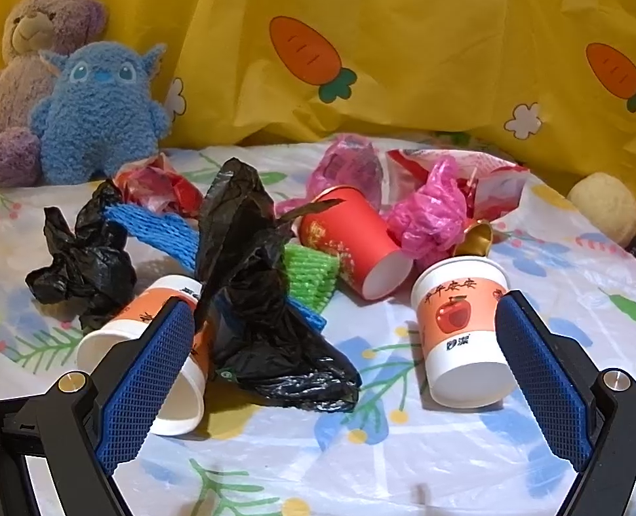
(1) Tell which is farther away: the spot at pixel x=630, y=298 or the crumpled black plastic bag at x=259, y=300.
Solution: the spot at pixel x=630, y=298
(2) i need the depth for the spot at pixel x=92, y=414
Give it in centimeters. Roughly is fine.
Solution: 7 centimeters
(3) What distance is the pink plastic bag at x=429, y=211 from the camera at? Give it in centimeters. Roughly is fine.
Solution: 26 centimeters
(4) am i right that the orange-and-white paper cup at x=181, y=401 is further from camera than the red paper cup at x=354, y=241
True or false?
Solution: false
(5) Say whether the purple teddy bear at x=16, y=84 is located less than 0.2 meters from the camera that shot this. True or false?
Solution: false
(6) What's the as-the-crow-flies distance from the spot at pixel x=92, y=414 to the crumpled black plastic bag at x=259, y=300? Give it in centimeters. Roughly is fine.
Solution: 15 centimeters
